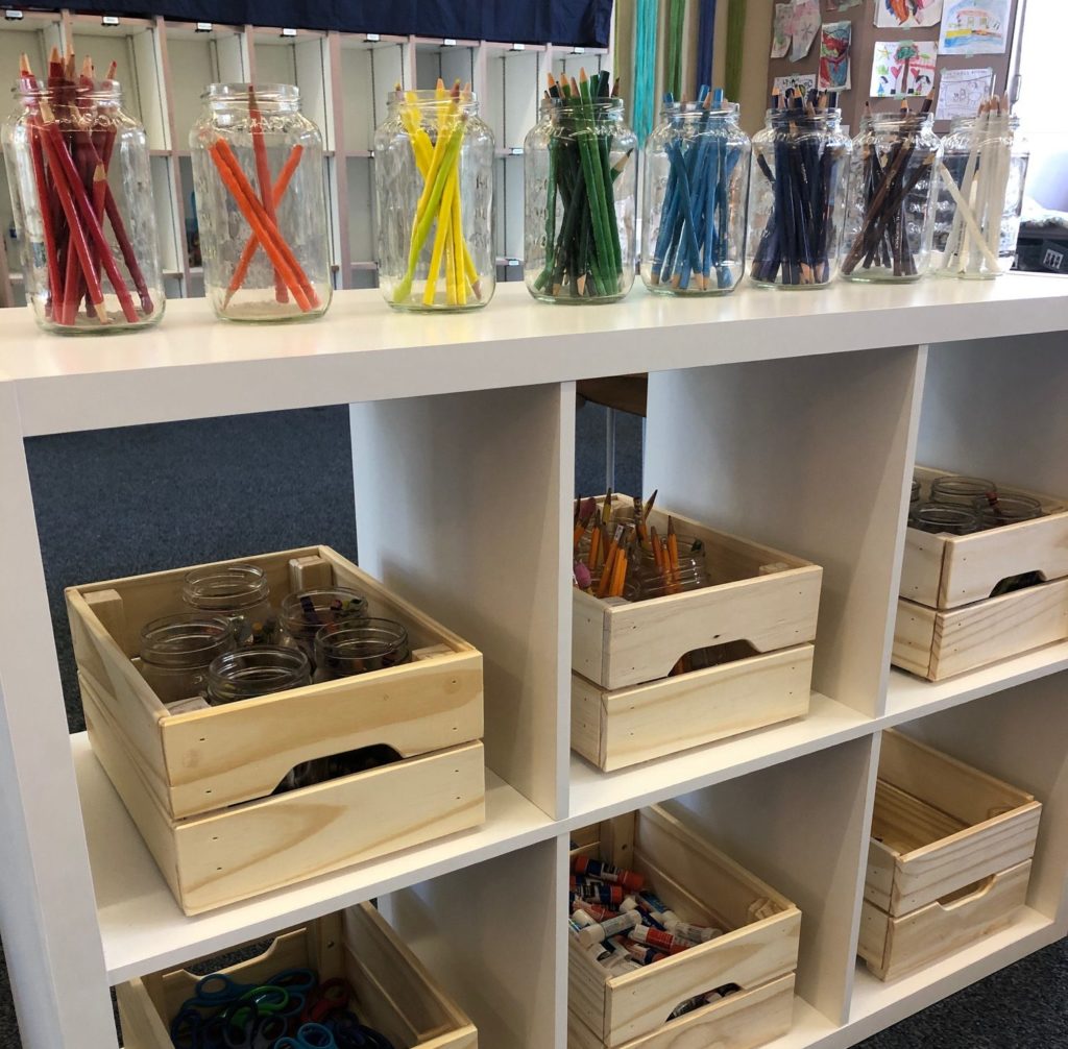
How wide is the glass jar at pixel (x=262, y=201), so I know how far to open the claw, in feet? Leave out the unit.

0.3

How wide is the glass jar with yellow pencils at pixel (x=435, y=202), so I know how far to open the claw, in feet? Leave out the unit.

0.3

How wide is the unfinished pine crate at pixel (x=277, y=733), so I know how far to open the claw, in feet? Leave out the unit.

0.8

